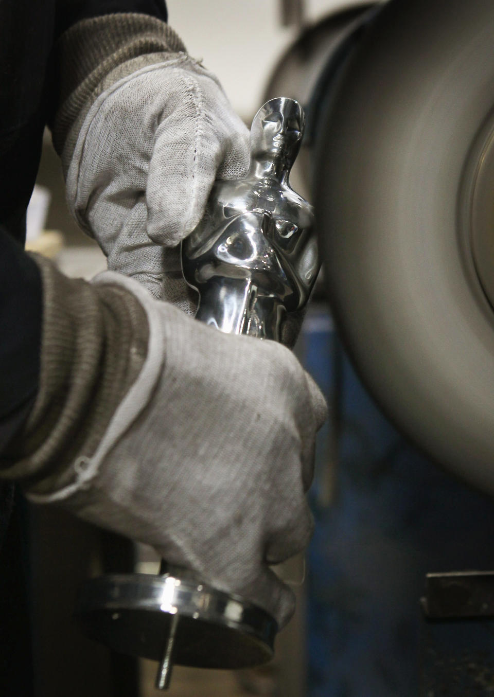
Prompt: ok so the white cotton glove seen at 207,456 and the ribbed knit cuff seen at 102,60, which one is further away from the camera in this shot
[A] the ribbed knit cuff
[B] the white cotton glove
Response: [A] the ribbed knit cuff

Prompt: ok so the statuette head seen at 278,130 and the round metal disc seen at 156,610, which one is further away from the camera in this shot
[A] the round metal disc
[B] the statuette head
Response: [B] the statuette head

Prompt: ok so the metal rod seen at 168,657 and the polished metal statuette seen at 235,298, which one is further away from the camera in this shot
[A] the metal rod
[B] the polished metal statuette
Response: [B] the polished metal statuette

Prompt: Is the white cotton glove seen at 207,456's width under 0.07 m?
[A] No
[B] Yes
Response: [A] No

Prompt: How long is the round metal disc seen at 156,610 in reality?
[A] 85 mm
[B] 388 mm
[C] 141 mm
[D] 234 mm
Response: [A] 85 mm

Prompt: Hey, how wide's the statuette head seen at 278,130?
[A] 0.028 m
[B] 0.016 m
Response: [A] 0.028 m

